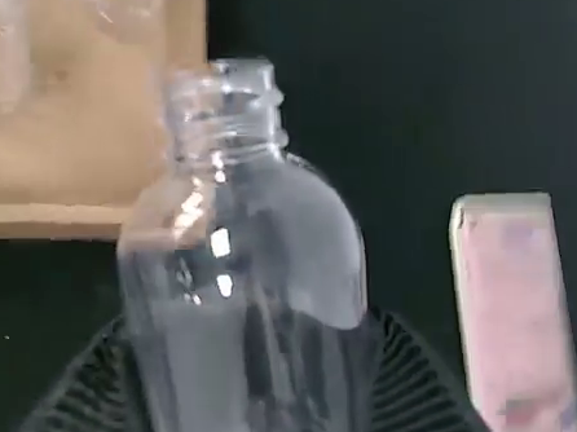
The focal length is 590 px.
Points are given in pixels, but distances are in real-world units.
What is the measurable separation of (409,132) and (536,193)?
0.098 meters

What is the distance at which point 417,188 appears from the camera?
1.158 feet

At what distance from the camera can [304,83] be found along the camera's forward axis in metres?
0.339

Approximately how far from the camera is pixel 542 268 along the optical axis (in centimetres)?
36.9

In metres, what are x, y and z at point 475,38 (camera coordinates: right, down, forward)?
(0.125, -0.118, 0.399)

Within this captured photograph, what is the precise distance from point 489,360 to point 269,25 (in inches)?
9.14

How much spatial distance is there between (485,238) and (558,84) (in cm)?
13.7

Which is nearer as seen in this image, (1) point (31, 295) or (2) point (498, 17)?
(1) point (31, 295)

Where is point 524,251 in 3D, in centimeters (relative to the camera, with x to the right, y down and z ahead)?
(14.8, 2.2, 36.7)

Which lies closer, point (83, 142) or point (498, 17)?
point (83, 142)

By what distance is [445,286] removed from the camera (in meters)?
0.345

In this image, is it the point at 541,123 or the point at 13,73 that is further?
the point at 541,123

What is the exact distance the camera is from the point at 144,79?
29.3cm

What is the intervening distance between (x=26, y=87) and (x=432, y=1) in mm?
257

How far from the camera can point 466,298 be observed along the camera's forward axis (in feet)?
1.137

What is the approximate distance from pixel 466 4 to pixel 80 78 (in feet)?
0.853

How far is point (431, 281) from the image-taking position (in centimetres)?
34.2

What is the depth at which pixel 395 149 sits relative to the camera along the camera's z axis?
35.4cm

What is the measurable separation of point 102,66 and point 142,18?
0.032 metres

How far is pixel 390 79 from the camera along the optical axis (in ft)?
1.193

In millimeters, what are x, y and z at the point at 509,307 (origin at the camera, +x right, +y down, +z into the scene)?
(134, 55, 354)
